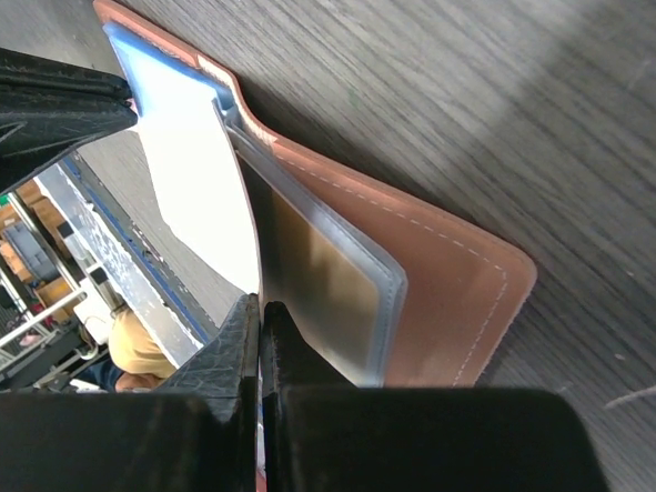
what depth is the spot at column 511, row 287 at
8.8 cm
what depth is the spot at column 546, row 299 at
8.7 cm
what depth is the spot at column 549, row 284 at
8.5 cm
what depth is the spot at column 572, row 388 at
9.6 cm
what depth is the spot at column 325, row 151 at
11.1 cm
